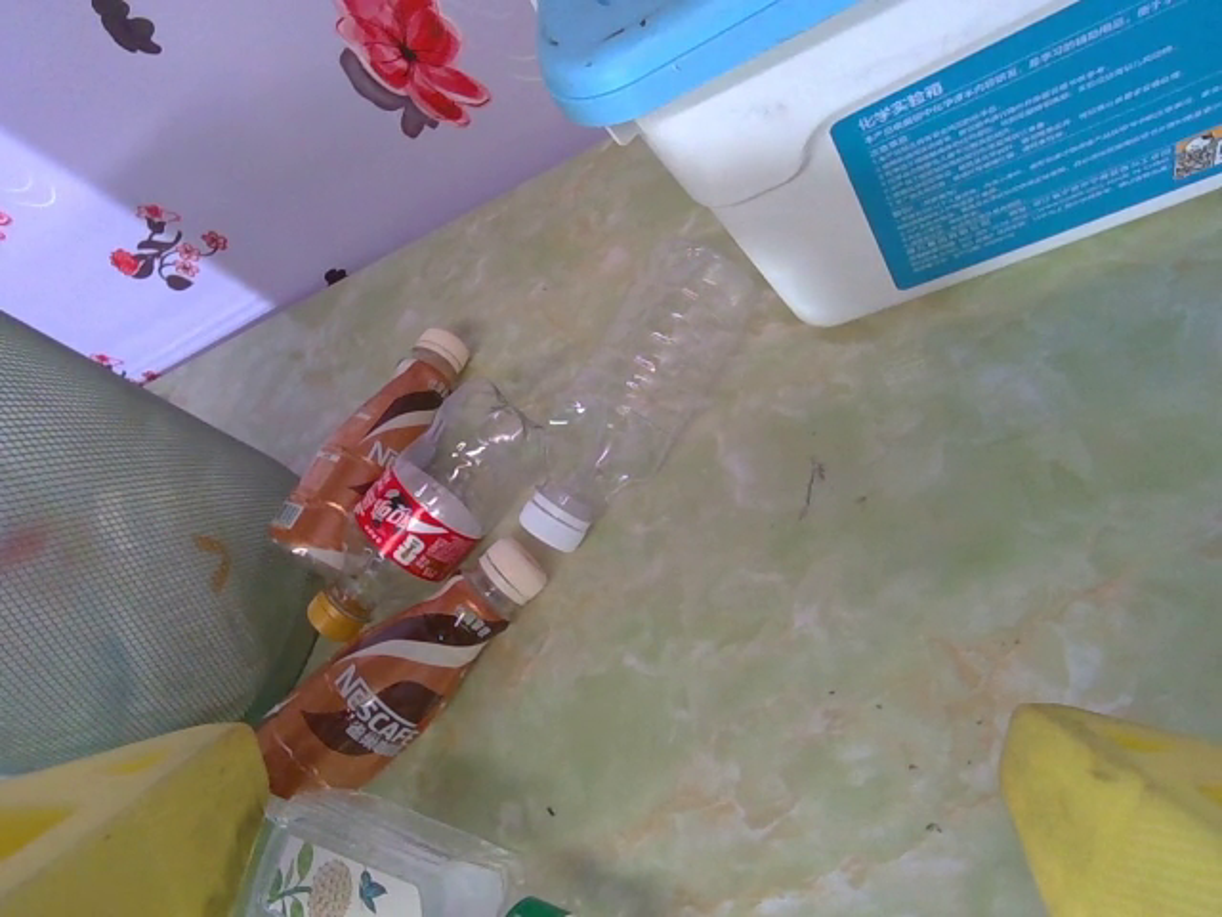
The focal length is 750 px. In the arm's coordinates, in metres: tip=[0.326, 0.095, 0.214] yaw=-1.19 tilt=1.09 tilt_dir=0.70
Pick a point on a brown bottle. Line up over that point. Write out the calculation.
Brown bottle: at (354, 715)
Going straight down, the gripper lands at: (960, 853)
Offset right in the image ≈ -0.233 m
Offset up in the image ≈ 0.066 m
Image right, in the arm's axes = (cos(yaw), sin(yaw)) = (cos(-1.19), sin(-1.19)) = (0.372, -0.928)
Image up, in the arm's axes = (-sin(yaw), cos(yaw)) = (0.928, 0.372)
Move = offset right × image right + offset up × image up = -0.233 × (0.372, -0.928) + 0.066 × (0.928, 0.372) = (-0.025, 0.241) m
New position = tip + move = (0.326, 0.095) + (-0.025, 0.241) = (0.301, 0.336) m
Distance to move = √((-0.025)² + 0.241²) = 0.242 m
Lined up before moving (within 0.02 m)? 0.242 ≥ 0.02, so no
